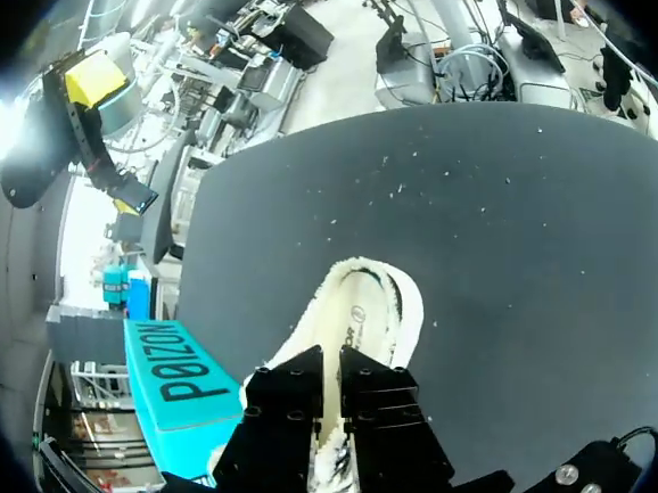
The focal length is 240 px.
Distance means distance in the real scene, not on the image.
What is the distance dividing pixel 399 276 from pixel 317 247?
0.374ft

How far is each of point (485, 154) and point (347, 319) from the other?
7.00 inches

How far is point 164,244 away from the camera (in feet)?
3.226

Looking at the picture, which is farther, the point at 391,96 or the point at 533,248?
the point at 391,96

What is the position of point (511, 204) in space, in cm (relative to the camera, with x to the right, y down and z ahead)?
(13.9, -3.5, 14.3)

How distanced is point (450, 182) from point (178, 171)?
3.905 ft

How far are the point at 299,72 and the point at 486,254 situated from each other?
2.192 m

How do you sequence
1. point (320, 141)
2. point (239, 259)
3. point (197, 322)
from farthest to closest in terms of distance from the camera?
point (197, 322) > point (239, 259) > point (320, 141)

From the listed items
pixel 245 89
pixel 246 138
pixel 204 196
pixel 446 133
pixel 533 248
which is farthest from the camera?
pixel 246 138

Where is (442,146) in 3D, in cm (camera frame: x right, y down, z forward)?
(10.1, -9.1, 18.6)

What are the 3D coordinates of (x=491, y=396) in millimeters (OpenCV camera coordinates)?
(122, 110, 123)

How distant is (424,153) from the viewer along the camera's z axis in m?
0.196

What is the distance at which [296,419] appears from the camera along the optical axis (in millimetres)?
60

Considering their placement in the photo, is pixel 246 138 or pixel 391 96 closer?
pixel 391 96

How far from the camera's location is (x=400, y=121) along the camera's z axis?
0.217m

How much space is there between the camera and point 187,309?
483 millimetres

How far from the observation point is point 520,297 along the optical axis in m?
0.129

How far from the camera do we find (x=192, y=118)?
9.591 feet

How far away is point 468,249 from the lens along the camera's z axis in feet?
0.528

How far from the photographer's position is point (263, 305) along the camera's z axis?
297mm

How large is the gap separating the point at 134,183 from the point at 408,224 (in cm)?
22.2

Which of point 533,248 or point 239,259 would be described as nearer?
point 533,248

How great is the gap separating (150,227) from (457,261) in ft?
4.871
